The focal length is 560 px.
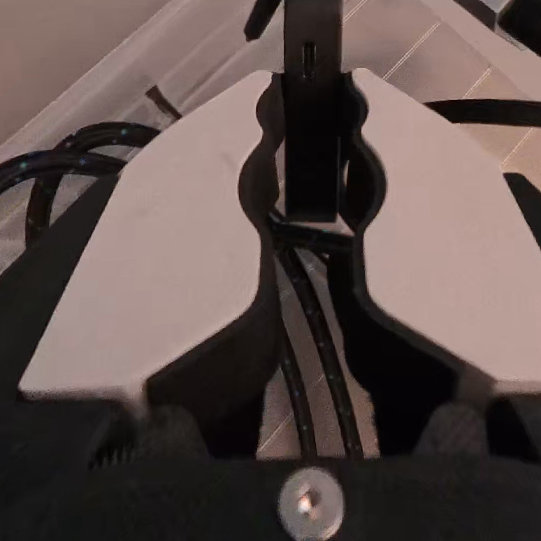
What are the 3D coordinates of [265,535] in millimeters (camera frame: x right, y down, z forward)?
(0, 21, 57)

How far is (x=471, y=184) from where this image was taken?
89mm

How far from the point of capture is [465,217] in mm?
85

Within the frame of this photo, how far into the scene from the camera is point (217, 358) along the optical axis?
7.5 cm

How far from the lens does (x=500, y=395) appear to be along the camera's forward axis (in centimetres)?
6.7

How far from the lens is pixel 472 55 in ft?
0.829

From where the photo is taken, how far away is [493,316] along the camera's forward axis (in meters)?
0.073

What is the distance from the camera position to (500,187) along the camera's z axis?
88 millimetres

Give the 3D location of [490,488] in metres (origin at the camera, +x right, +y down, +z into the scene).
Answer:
(0.021, 0.018, 0.057)

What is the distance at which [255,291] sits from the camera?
0.259ft

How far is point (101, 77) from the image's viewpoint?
0.153 m

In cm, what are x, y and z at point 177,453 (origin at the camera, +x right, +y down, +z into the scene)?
(-0.9, 1.6, 6.6)
